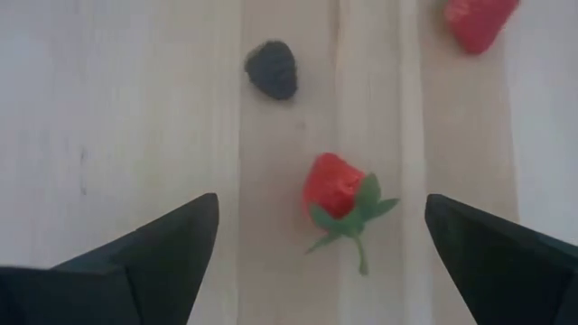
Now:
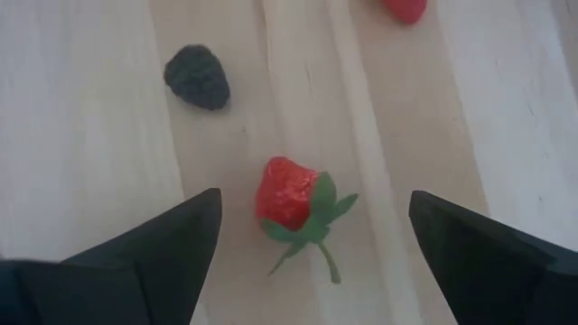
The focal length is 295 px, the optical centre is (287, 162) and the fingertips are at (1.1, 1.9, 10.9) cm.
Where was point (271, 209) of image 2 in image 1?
[319, 196]
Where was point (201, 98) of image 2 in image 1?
[272, 89]
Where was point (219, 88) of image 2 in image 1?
[289, 81]
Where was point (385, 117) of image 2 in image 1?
[433, 133]
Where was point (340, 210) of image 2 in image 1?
[380, 211]
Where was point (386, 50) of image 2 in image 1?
[447, 74]
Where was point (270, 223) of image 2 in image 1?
[316, 208]
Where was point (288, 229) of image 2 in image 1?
[331, 217]
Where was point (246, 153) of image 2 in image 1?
[301, 145]
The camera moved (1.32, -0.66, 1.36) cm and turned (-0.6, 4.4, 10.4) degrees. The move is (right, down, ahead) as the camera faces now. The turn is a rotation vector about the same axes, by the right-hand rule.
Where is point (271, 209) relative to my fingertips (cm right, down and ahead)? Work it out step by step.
Same point in image 1: (319, 196)
Lens distortion: small
Corrected for the turn = (319, 196) rotated by (0.6, -4.4, -10.4) degrees = (302, 188)
Disparity in x = 302 - 271 = 31 px
Pixels from centre = 302 - 287 = 15 px
Depth = (focal length * move right - pixels from centre * move ahead) / disparity = (295 * 1.32 - 15 * 1.36) / 31 = (389.4 - 20.4) / 31 = 369 / 31 = 11.9 cm
Right of the camera = (x - centre x) * depth / focal length = (271 - 287) * 11.9 / 295 = -0.6 cm
Down from the camera = (y - centre y) * depth / focal length = (209 - 162) * 11.9 / 295 = 1.9 cm
From the fingertips = (right, down, depth) - fingertips = (-0.6, 1.9, 11.9) - (1.1, 1.9, 10.9) = (-1.7, 0.0, 1.0) cm
Between the fingers? maybe
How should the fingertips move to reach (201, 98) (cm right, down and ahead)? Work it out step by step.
Same point in image 1: (272, 89)
Lens distortion: small
Corrected for the turn = (272, 89) rotated by (0.6, -4.4, -10.4) degrees = (236, 91)
Disparity in x = 236 - 201 = 35 px
Pixels from centre = 236 - 287 = -51 px
Depth = (focal length * move right - pixels from centre * move ahead) / disparity = (295 * 1.32 - (-51) * 1.36) / 35 = (389.4 - (-69.36)) / 35 = 458.76 / 35 = 13.1 cm
Right of the camera = (x - centre x) * depth / focal length = (201 - 287) * 13.1 / 295 = -3.8 cm
Down from the camera = (y - centre y) * depth / focal length = (98 - 162) * 13.1 / 295 = -2.8 cm
From the fingertips = (right, down, depth) - fingertips = (-3.8, -2.8, 13.1) - (1.1, 1.9, 10.9) = (-4.9, -4.7, 2.2) cm
Between the fingers? no
